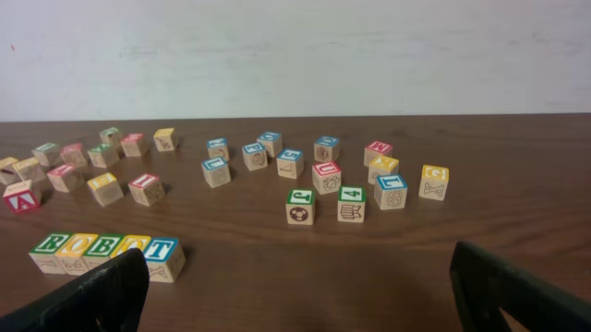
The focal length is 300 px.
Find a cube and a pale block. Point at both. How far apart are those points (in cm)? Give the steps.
Cube: pixel (300, 197), depth ≈ 34.7 cm
Pale block: pixel (325, 171), depth ≈ 38.9 cm
Difference in the image plane ≈ 4.5 cm
Depth difference = 38.9 - 34.7 = 4.2 cm
Distance = sqrt(difference in the image plane^2 + depth difference^2) = sqrt(4.5^2 + 4.2^2) = 6.2 cm
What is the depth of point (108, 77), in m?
0.635
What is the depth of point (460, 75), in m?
0.556
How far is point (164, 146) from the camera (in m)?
0.529
